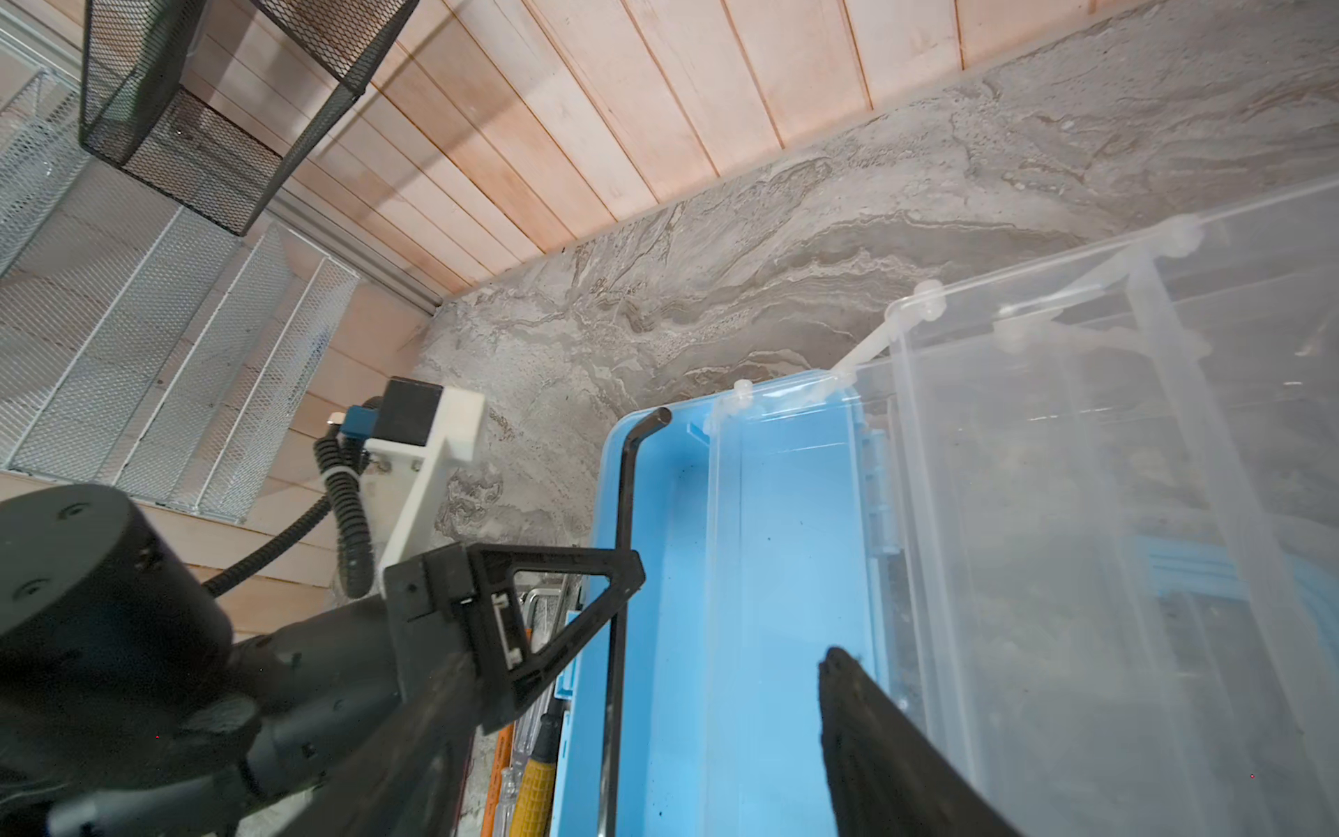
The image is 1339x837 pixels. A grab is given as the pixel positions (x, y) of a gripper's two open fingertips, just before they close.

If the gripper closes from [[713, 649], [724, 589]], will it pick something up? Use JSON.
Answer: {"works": false, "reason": "too_narrow"}

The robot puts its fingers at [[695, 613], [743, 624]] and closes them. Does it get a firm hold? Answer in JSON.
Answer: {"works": true}

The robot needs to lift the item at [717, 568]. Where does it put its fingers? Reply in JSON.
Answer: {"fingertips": [[685, 594], [757, 640]]}

